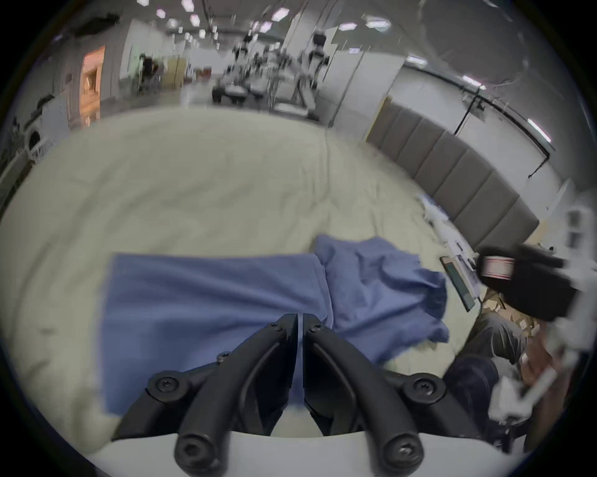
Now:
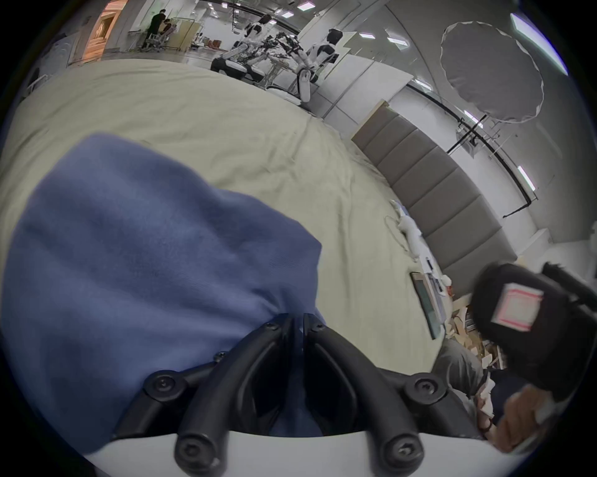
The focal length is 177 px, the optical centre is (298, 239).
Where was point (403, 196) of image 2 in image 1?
[426, 185]
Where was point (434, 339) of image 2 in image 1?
[468, 314]
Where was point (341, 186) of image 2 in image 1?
[370, 198]
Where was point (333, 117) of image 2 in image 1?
[341, 119]
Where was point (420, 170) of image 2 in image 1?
[435, 157]
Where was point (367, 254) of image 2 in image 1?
[400, 251]
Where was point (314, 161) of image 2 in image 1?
[344, 182]
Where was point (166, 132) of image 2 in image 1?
[233, 190]
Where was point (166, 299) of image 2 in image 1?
[290, 304]
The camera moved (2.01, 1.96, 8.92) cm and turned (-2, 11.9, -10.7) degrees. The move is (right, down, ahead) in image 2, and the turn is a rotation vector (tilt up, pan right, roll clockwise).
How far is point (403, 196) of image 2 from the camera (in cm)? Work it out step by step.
In image 1: (426, 185)
Lens distortion: too large to triangulate
Depth ~ 75.4 cm
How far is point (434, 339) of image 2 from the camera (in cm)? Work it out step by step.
In image 1: (468, 314)
Lens distortion: too large to triangulate
Depth ~ 26.3 cm
